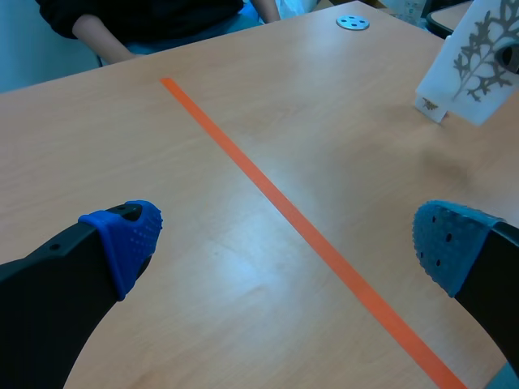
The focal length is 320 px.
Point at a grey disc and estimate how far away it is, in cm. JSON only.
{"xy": [352, 23], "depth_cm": 74.0}
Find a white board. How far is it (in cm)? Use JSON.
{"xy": [478, 61], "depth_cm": 36.3}
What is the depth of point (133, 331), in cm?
29.1
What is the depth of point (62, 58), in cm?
94.1
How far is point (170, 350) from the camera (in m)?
0.282
